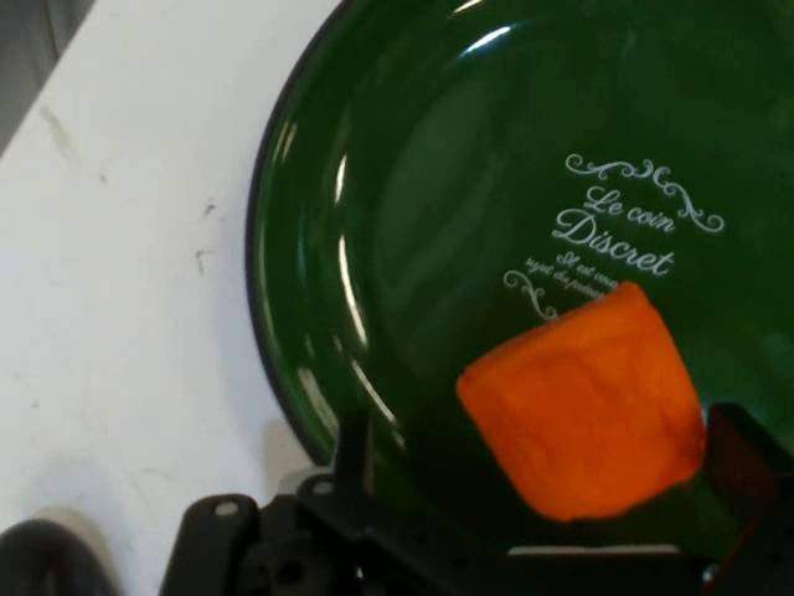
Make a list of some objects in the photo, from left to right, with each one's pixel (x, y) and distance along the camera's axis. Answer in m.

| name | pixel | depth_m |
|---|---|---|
| green plate | [436, 183] | 0.262 |
| orange cube | [593, 410] | 0.188 |

